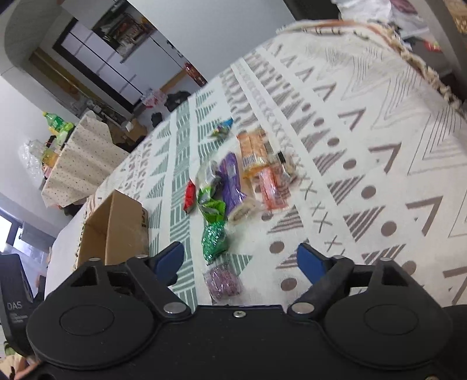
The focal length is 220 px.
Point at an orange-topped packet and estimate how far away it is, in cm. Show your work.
Location: (255, 160)
Opposite edges: (241, 155), (266, 150)
Span in pixels = √((266 - 241)² + (155 - 150)²) = 25 px
True span ≈ 3.8 cm
Distance = focal length · true span / span in pixels = 220 · 3.8 / 25 = 33.4 cm
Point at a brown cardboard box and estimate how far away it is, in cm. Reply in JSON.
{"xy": [116, 230], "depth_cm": 33.9}
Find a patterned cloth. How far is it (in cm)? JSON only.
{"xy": [367, 132], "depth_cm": 23.7}
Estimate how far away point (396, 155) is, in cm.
19.9
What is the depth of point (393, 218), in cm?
17.7
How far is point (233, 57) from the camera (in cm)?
137.5
